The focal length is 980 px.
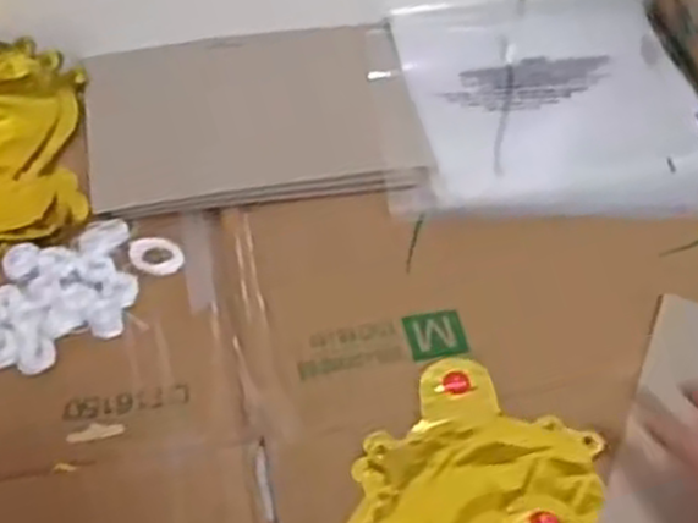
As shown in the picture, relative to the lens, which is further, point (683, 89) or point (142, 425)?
point (683, 89)

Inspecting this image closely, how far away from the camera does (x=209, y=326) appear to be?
1.874ft

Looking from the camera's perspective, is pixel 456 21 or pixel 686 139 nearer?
pixel 686 139

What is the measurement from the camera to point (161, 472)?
511 millimetres

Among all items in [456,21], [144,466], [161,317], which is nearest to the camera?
[144,466]

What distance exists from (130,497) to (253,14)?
42.9cm

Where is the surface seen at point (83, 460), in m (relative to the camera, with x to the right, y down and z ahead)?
(-0.133, 0.101, 0.517)

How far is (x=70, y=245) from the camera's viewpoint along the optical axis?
1.984 feet

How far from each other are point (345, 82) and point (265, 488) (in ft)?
1.262

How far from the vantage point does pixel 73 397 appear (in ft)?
1.770

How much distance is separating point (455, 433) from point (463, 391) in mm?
28

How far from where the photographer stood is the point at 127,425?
1.739ft

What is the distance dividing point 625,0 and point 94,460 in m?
0.531

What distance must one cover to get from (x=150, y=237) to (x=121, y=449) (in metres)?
0.141

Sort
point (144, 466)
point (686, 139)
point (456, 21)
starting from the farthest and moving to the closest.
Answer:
point (456, 21), point (686, 139), point (144, 466)

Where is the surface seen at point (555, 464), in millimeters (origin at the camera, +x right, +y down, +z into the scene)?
(108, 106, 502)

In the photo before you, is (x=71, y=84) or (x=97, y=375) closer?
(x=97, y=375)

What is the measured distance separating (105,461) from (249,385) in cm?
8.2

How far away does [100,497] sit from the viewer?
50.3 centimetres

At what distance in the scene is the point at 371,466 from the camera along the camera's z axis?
50.7 cm

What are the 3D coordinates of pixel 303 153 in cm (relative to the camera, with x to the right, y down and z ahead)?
(-3.6, -8.9, 81.2)

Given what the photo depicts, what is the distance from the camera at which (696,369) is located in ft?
1.740

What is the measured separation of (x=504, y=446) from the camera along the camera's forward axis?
0.509 metres
